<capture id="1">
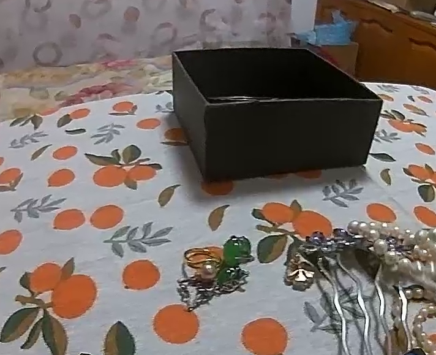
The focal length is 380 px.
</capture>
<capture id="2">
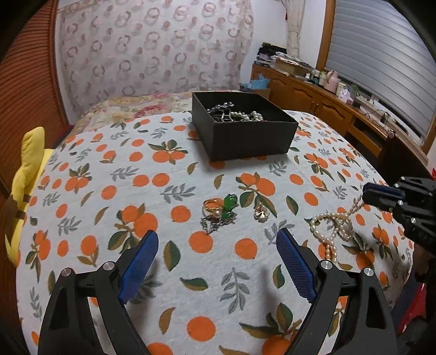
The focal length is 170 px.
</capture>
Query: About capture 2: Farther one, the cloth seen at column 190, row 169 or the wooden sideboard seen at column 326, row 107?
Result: the wooden sideboard
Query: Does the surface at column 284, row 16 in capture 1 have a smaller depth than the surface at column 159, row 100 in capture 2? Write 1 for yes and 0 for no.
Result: 0
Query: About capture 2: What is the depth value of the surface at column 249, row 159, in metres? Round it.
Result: 0.23 m
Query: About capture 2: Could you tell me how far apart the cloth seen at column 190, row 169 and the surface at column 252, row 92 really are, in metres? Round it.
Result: 1.50 m
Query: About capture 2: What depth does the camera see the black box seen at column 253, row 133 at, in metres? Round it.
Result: 0.20 m
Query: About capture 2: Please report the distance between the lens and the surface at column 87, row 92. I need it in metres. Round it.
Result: 1.27 m
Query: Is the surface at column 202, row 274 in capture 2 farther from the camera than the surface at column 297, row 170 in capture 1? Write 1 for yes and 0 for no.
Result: 0
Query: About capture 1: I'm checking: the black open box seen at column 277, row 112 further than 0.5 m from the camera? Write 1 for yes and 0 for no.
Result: 0
